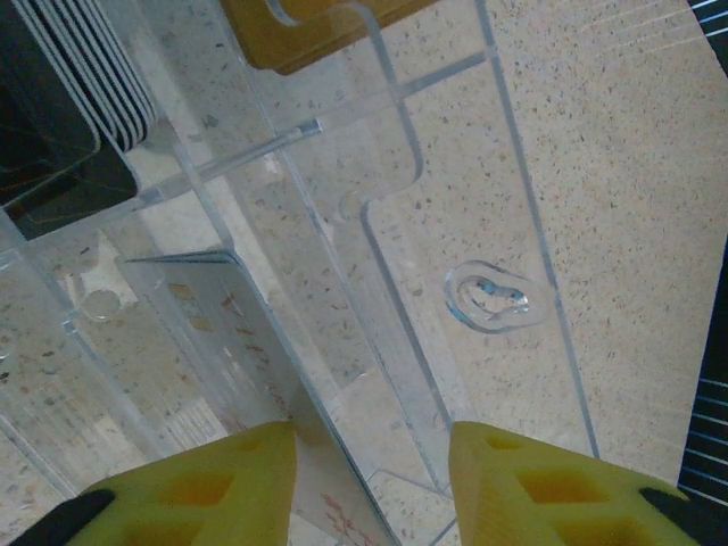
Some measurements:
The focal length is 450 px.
more distant of the surface at [473, 447] / the surface at [441, 388]: The surface at [441, 388].
distance from the surface at [328, 187] to the surface at [536, 200]: 0.14 m.
depth at the surface at [637, 87]: 0.31 m.
nearer of the surface at [328, 187] and the surface at [444, 496]: The surface at [328, 187].
depth at the surface at [536, 200]: 0.25 m.
distance from camera to the surface at [588, 175]: 0.28 m.
